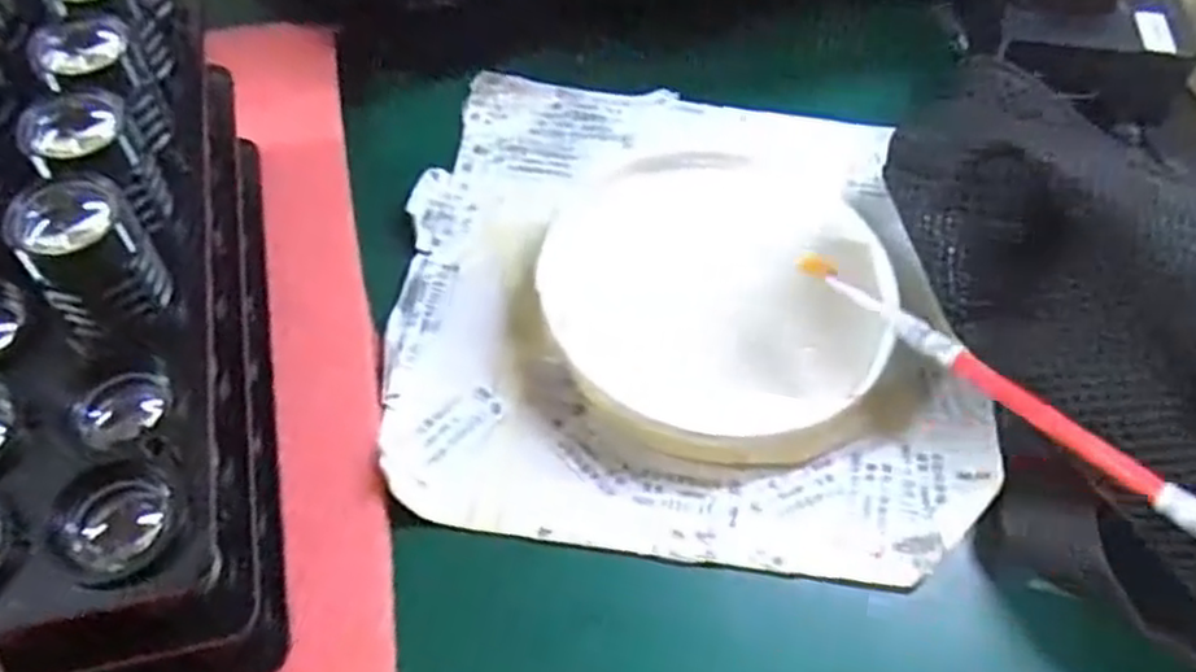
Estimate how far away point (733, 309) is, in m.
0.30
